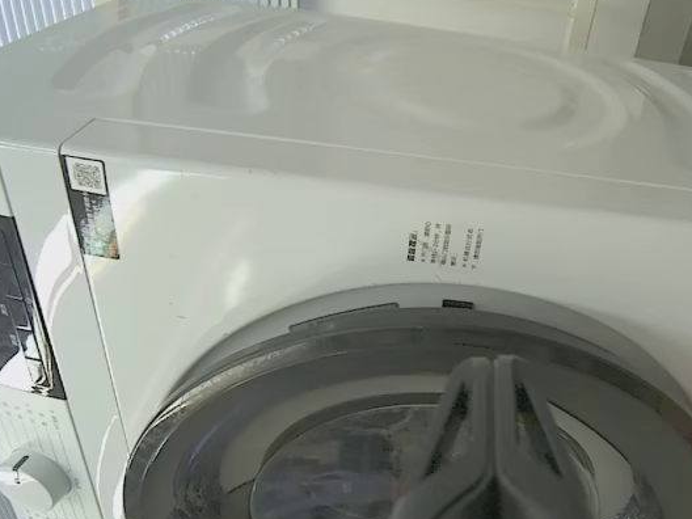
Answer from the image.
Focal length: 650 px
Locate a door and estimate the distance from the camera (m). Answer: (197, 456), 0.452 metres
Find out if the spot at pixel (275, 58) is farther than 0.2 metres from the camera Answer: Yes.
